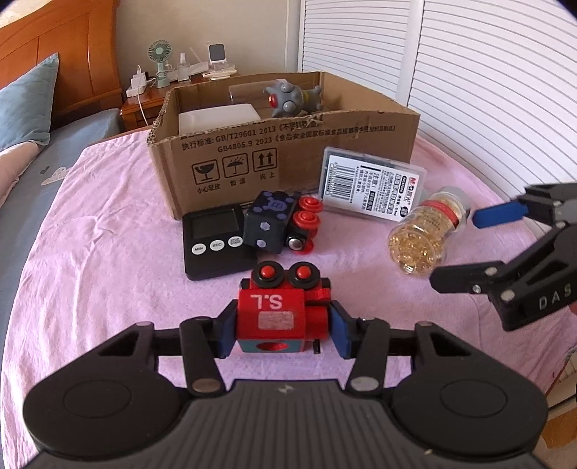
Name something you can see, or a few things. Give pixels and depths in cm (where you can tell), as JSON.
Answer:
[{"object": "clear plastic case", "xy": [371, 188]}, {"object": "cardboard box", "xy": [288, 154], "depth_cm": 21.6}, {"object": "black timer", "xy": [213, 245], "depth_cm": 19.4}, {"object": "pink cloth", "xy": [101, 252], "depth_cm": 20.0}, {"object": "red toy train", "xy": [283, 314], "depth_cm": 12.9}, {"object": "black toy train", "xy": [279, 225], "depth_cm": 17.8}]

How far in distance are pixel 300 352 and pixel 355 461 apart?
115 mm

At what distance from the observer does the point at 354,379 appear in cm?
6.2

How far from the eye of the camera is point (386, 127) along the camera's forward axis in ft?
0.732

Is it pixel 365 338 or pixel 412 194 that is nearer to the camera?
pixel 365 338

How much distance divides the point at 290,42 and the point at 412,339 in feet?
4.660

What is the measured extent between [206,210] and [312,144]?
105mm

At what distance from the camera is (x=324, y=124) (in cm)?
20.4

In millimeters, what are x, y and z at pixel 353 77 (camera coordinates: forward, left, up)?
(811, -247, 592)

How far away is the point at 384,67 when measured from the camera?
648 mm

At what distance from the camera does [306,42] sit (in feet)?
3.314

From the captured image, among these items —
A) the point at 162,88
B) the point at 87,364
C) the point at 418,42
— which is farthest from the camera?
the point at 162,88

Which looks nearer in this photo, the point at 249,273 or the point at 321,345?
the point at 321,345

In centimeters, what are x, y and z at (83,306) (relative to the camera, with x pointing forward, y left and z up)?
(16.1, 15.6, -5.0)

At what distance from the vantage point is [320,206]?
0.200 m

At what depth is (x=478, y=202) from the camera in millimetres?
258

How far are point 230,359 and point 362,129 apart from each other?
21.1 centimetres

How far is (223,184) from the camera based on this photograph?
214 mm
